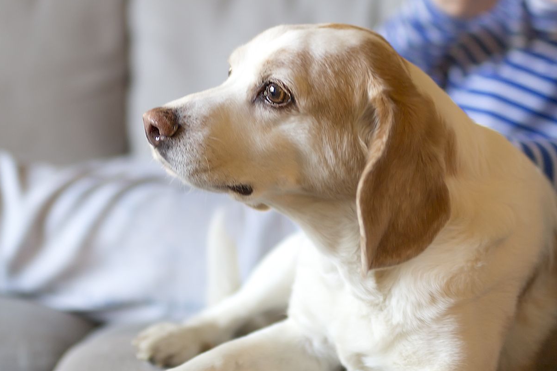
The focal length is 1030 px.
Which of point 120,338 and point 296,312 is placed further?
point 120,338

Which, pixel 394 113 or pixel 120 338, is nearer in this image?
pixel 394 113

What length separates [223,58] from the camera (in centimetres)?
198

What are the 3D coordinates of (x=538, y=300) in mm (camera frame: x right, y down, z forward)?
(287, 127, 1157)

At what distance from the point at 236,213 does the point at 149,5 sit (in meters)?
0.65

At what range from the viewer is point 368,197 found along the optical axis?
1.00m

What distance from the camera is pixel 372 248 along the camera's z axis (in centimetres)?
101

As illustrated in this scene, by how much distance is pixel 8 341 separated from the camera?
1.44 meters

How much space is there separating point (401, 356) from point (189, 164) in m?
0.30

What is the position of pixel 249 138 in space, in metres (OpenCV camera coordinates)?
(-0.03, -0.05, 1.05)

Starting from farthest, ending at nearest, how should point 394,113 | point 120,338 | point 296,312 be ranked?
point 120,338, point 296,312, point 394,113

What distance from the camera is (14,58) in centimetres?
202

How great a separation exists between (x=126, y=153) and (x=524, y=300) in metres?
1.11

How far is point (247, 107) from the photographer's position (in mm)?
1065

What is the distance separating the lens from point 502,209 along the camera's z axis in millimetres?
1104

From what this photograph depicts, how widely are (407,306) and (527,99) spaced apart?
620 millimetres

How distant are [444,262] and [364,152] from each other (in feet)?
0.47

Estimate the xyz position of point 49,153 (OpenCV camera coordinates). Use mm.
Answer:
(-451, -64, 2010)

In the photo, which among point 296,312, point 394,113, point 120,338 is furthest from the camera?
point 120,338

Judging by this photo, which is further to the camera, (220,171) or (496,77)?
(496,77)

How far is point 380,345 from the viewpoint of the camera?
3.58 feet

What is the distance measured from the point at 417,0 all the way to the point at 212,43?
1.64ft

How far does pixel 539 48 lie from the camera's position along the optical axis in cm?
160
